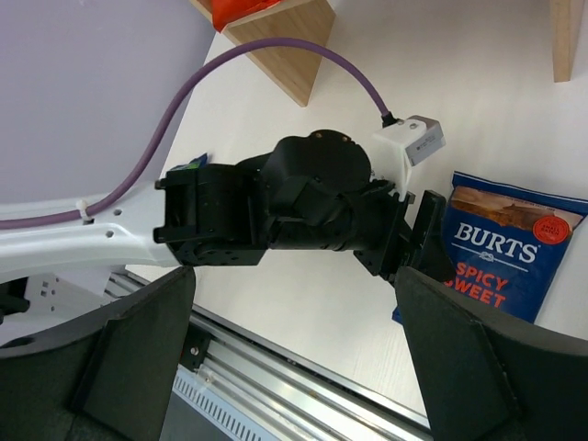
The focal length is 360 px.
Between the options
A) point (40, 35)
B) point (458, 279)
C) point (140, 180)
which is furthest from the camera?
point (140, 180)

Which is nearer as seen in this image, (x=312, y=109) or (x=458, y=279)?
(x=458, y=279)

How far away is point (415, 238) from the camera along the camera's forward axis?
330mm

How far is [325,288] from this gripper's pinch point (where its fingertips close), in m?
0.370

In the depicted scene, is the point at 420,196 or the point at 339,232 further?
the point at 420,196

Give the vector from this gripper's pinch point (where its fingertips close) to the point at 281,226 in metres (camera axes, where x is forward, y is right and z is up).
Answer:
(0.138, -0.011, 0.018)

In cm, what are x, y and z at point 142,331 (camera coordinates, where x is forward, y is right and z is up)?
(9.8, -4.2, -2.9)

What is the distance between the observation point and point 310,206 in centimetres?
26.6

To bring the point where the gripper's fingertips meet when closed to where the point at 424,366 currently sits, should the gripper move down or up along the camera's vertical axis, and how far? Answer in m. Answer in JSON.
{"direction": "down", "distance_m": 0.026}

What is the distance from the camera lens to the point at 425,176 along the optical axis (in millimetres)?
472

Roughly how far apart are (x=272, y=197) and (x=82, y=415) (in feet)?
0.662

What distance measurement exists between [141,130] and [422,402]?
2.715 ft

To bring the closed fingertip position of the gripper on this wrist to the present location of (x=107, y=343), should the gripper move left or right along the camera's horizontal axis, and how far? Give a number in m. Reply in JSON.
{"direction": "left", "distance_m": 0.041}

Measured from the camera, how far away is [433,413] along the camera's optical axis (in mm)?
107

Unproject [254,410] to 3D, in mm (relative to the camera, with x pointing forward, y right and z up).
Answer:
(518, -62, -269)

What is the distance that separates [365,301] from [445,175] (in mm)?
192

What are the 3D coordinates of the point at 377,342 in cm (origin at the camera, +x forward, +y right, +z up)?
(44.5, 9.8, -14.6)

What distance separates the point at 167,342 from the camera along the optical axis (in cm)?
11.7

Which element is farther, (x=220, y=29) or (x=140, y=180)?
(x=140, y=180)

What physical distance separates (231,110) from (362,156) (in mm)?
582

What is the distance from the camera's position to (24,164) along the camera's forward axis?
0.706 m

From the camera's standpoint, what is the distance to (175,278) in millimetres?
125

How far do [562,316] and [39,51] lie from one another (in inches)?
37.09

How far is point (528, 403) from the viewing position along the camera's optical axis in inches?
2.48

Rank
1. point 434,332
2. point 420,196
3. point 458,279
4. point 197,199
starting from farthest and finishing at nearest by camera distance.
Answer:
point 420,196 → point 458,279 → point 197,199 → point 434,332

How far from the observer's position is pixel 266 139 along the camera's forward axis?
0.683 m
